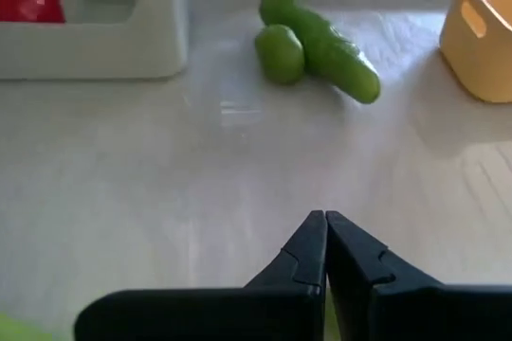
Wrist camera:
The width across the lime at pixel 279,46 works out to 4.2 centimetres.
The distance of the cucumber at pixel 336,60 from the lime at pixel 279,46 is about 5.3 centimetres.
